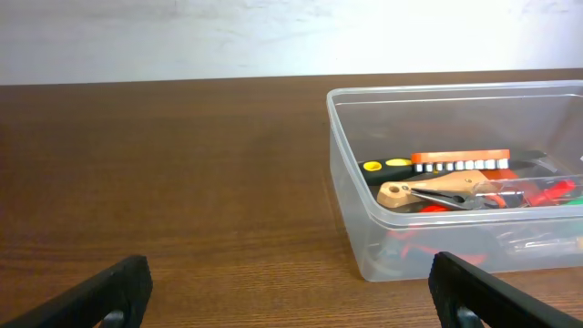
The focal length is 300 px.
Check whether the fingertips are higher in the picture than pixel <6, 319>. Yes.
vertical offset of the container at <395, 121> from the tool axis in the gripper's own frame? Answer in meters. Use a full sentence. The up/down move of the end effector in its own frame that lines it up with the container at <395, 121> is 0.034 meters down.
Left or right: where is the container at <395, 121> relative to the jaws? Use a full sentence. In this image, the container at <395, 121> sits on the gripper's right.
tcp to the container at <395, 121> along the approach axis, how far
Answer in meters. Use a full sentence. Along the gripper's pointing direction, the container at <395, 121> lies ahead of the fingertips by 0.261 meters.
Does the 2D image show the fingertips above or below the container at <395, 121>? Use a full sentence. In the 2D image, the fingertips are below the container at <395, 121>.
